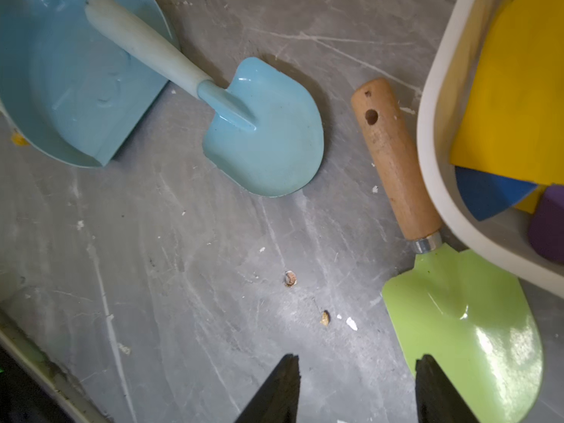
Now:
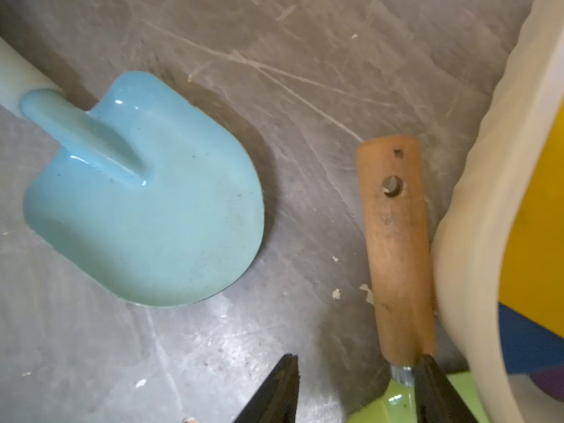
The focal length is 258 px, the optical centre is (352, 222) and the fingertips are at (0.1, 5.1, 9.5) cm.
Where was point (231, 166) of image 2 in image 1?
[303, 109]
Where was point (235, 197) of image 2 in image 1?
[306, 129]
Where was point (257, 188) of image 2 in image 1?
[319, 122]
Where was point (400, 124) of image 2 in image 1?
[418, 56]
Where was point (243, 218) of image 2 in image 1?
[312, 142]
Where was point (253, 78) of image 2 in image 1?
[313, 48]
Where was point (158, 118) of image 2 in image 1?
[262, 85]
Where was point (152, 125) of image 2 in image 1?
[258, 91]
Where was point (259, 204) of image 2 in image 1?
[321, 132]
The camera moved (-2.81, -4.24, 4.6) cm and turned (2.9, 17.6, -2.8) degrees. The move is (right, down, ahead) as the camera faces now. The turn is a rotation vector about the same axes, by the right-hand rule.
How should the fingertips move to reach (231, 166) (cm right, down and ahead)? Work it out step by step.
Same point in image 1: (303, 109)
Lens distortion: small, but non-square pixels can throw off triangulation
Depth ≈ 11.1 cm
Right of the camera ≈ -5.2 cm
Down from the camera ≈ -2.2 cm
Offset = (right, down, depth) - fingertips = (-5.2, -2.2, 11.1) - (0.1, 5.1, 9.5) = (-5.3, -7.3, 1.6) cm
Between the fingers? no
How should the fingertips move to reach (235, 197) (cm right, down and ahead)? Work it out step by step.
Same point in image 1: (306, 129)
Lens distortion: small, but non-square pixels can throw off triangulation
Depth ≈ 11.1 cm
Right of the camera = (x - centre x) · depth / focal length = (235 - 352) · 11.1 / 258 = -5.0 cm
Down from the camera = (y - centre y) · depth / focal length = (197 - 222) · 11.1 / 258 = -1.1 cm
Offset = (right, down, depth) - fingertips = (-5.0, -1.1, 11.1) - (0.1, 5.1, 9.5) = (-5.1, -6.2, 1.6) cm
Between the fingers? no
